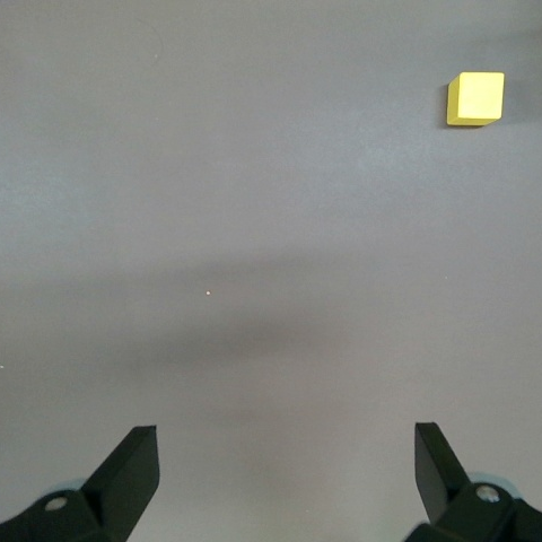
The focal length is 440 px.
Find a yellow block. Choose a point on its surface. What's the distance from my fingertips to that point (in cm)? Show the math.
Where the fingertips would meet: at (286, 431), depth ≈ 16.4 cm
Yellow block: at (474, 90), depth ≈ 48.6 cm
Forward = object depth - fingertip depth = 48.6 - 16.4 = 32.2 cm
Right of the fingertips ≈ 18.9 cm
Down from the fingertips ≈ -26.3 cm
Distance = √(forward² + right² + down²) = √(32.2² + 18.9² + (-26.3)²) = 45.7 cm
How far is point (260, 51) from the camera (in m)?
0.529
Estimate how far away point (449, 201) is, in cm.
55.2
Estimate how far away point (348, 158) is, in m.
0.547
